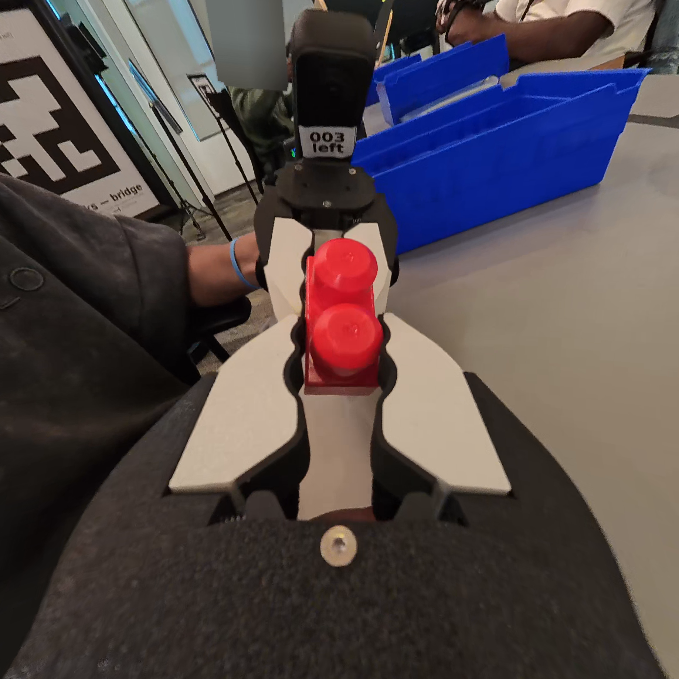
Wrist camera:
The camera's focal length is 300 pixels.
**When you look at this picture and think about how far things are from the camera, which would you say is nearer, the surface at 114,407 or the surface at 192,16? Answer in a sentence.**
The surface at 114,407 is nearer.

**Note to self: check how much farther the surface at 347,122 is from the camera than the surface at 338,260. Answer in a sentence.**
I'd say 66 millimetres.

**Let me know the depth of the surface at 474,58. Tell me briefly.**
Depth: 696 millimetres.

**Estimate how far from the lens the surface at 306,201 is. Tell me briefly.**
208 millimetres.

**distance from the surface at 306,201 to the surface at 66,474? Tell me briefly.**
Somewhere around 290 millimetres.

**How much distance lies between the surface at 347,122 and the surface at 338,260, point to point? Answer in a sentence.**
It's about 126 millimetres.

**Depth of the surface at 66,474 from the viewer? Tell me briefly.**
246 millimetres or so.

